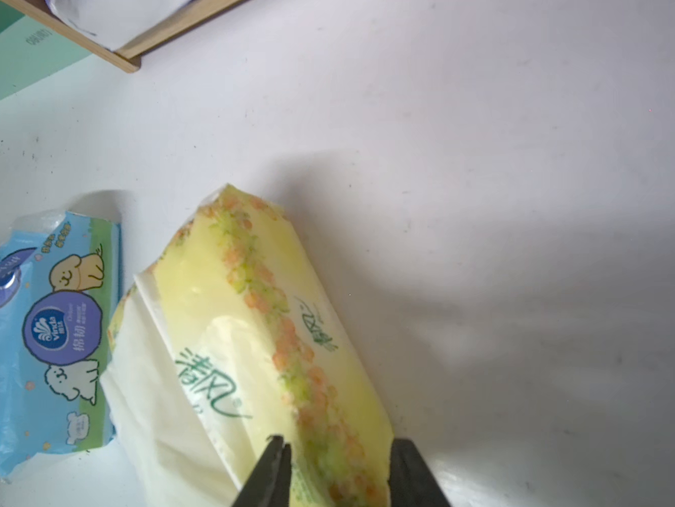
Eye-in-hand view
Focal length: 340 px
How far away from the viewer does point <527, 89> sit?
About 124 millimetres.
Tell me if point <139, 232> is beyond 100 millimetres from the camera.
Yes.
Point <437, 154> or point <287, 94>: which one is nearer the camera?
Point <437, 154>.
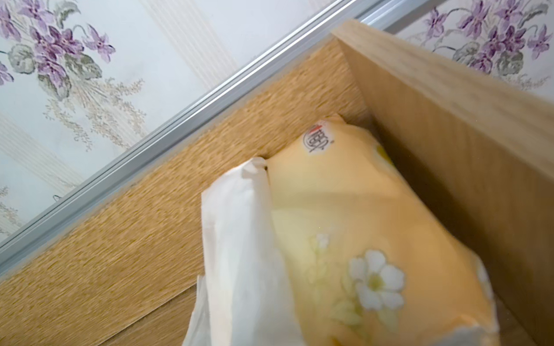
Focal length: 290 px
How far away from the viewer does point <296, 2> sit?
About 264 millimetres.
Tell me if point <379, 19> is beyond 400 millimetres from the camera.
No.
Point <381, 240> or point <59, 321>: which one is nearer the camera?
Point <381, 240>.
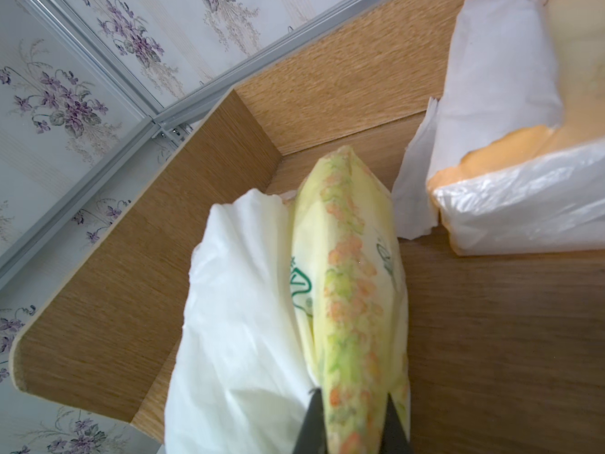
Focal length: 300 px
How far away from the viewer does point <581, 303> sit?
About 99 millimetres.
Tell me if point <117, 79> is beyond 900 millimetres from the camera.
No.
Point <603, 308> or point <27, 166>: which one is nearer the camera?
Point <603, 308>.
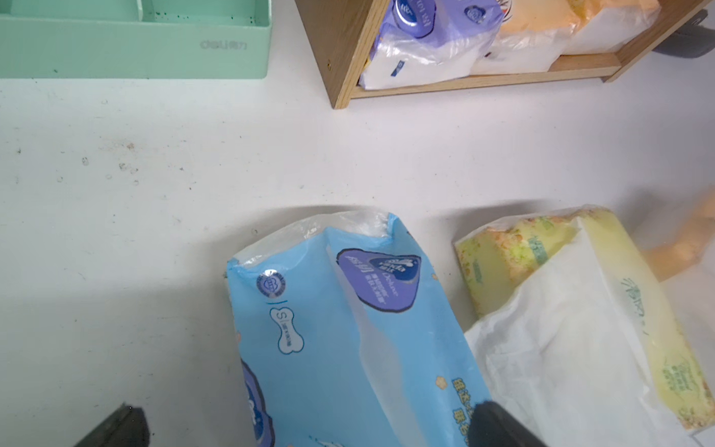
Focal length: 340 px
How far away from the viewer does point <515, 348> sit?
About 197 millimetres.
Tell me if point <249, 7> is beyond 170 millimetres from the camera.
Yes.
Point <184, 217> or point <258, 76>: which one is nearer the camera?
Point <184, 217>.
